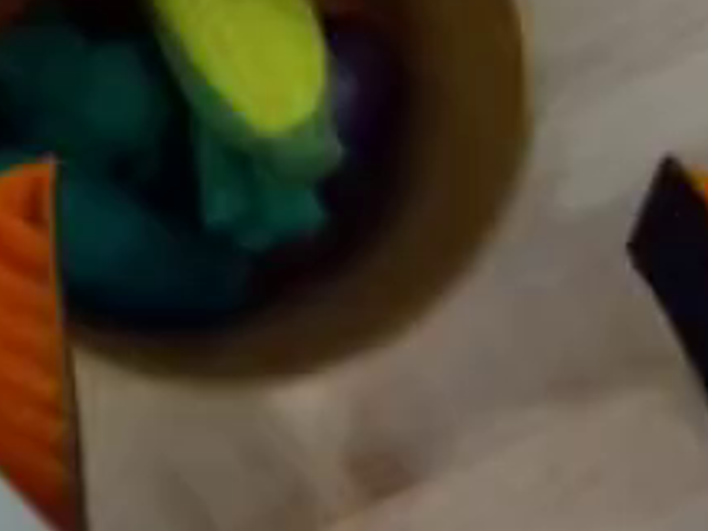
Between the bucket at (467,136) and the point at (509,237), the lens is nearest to the bucket at (467,136).
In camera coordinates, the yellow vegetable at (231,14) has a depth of twenty-eight centimetres.
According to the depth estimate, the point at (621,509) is forty-one centimetres from the camera.
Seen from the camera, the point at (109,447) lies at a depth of thirty-five centimetres.
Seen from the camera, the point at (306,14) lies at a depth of twenty-nine centimetres.
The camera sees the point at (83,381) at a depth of thirty-five centimetres.
